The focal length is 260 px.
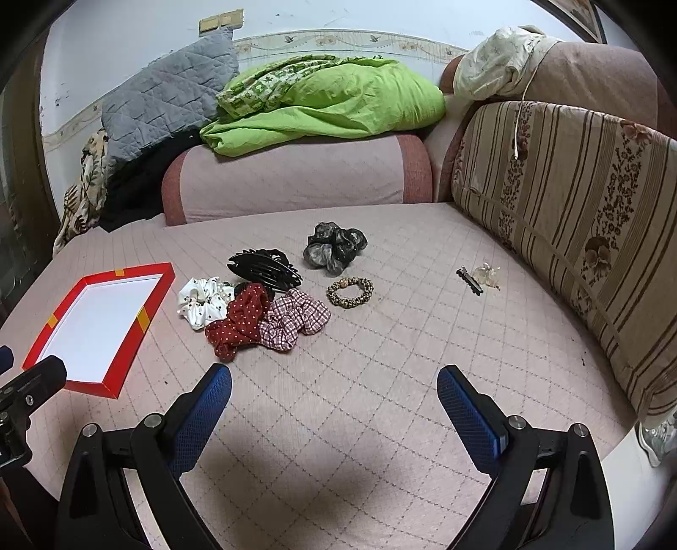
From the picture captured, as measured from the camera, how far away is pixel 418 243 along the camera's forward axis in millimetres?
463

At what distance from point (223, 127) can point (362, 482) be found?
0.779 meters

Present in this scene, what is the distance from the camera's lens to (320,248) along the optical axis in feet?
1.324

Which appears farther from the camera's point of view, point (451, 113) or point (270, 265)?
point (451, 113)

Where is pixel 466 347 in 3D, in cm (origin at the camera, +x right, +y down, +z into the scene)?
(14.9, 6.4, 26.3)

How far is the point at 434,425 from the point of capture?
19.7 cm

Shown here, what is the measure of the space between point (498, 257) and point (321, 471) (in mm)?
468

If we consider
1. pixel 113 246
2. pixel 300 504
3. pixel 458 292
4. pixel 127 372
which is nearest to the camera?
pixel 300 504

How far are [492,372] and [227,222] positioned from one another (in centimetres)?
61.1

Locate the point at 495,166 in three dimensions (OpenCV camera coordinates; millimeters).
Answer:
(358, -279, 447)

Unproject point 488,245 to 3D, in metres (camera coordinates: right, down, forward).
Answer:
(0.320, -0.095, 0.466)

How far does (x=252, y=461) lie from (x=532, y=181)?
57.5cm

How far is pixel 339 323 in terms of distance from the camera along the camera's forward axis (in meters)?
0.315

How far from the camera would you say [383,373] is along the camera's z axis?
249 mm

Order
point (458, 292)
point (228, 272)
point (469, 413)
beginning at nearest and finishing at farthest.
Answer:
point (469, 413), point (458, 292), point (228, 272)

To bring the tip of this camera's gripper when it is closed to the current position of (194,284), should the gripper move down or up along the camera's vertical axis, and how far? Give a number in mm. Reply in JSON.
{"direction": "up", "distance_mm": 45}

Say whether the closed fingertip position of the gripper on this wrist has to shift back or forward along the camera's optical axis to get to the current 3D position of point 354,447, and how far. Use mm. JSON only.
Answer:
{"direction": "forward", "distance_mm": 60}

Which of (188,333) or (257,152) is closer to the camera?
(188,333)

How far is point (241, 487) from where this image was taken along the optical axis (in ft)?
0.516

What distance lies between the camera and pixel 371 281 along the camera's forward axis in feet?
1.236

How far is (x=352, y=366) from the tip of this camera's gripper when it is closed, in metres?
0.139

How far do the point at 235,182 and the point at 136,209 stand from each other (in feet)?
1.280

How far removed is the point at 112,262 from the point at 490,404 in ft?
2.386

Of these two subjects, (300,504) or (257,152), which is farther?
(257,152)

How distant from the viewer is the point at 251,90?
0.512 meters

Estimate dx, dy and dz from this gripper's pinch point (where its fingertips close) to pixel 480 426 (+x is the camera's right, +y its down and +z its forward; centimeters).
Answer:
(4.7, 0.8, -6.2)

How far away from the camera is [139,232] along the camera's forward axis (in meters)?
0.586
